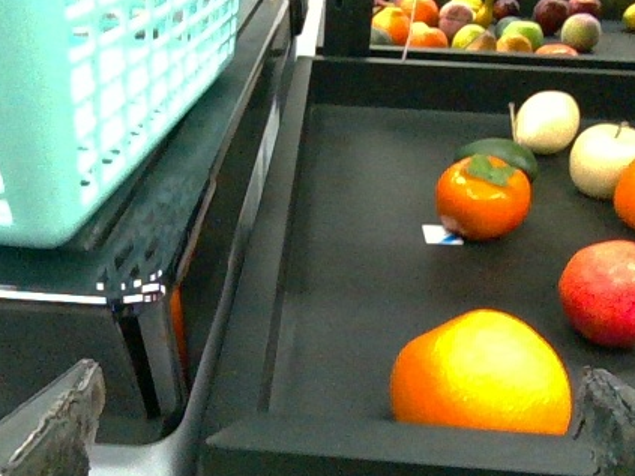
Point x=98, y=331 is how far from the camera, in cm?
18.3
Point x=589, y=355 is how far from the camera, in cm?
43.6
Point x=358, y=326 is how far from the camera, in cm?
46.2
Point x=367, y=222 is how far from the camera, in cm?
61.8
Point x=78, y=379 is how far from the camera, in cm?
8.8
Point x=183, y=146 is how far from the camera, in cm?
30.4
